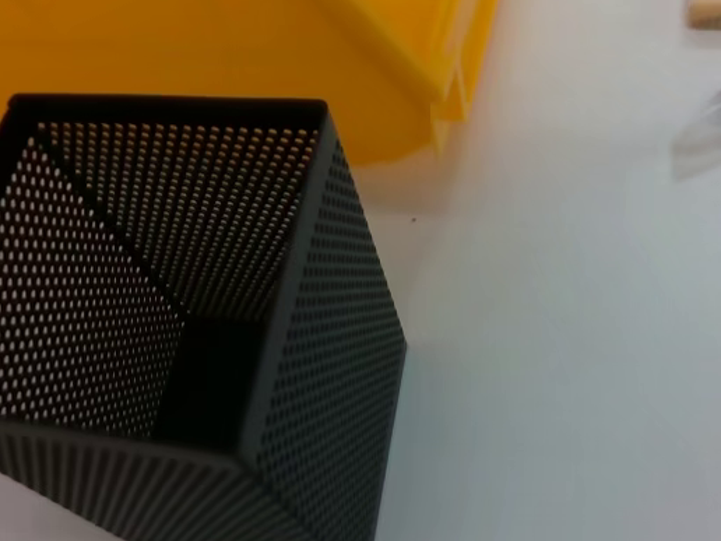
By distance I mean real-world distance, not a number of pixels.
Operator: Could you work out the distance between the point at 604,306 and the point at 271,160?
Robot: approx 11.7 cm
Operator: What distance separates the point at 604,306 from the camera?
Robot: Maybe 25.0 cm.
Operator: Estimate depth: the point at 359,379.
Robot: 20.2 cm from the camera.
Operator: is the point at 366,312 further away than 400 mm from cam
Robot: no
